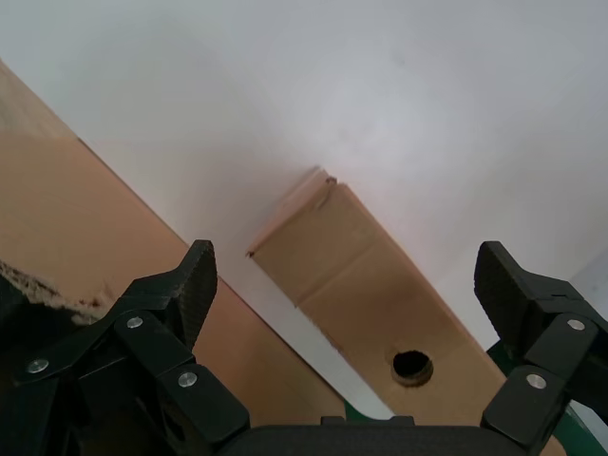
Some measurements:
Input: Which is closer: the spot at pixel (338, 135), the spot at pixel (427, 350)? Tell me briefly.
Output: The spot at pixel (427, 350), by the look of it.
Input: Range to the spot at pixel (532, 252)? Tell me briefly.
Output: Close to 39.4cm.
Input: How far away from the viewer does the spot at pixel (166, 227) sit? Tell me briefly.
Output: Its depth is about 39.3cm.
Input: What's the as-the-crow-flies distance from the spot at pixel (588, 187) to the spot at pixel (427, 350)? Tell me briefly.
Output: They're about 30.3cm apart.
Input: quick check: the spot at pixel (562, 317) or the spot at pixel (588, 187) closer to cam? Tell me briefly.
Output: The spot at pixel (562, 317) is closer.
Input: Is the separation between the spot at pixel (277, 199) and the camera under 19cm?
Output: No
